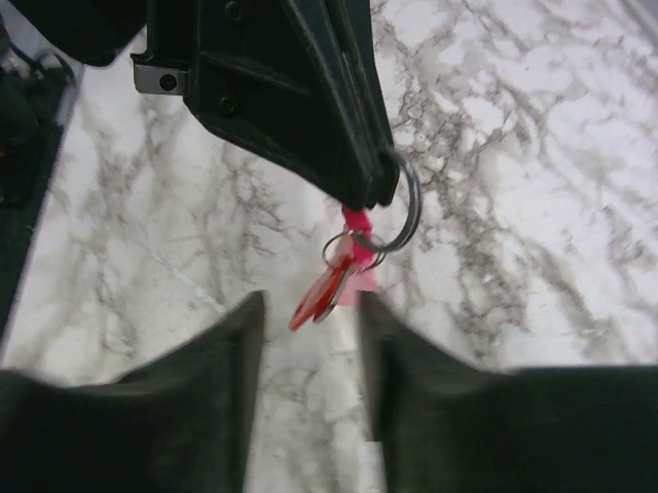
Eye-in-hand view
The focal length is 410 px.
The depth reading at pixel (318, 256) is 0.356 metres.
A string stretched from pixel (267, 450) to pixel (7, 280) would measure 0.266 metres.
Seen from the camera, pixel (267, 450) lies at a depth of 0.282 metres.
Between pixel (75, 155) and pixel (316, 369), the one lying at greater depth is pixel (75, 155).
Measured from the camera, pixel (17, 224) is 0.371 metres away.
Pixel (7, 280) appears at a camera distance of 0.343 metres.
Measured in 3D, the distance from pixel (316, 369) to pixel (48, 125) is 0.385 metres.
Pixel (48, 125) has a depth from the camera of 0.427 metres.
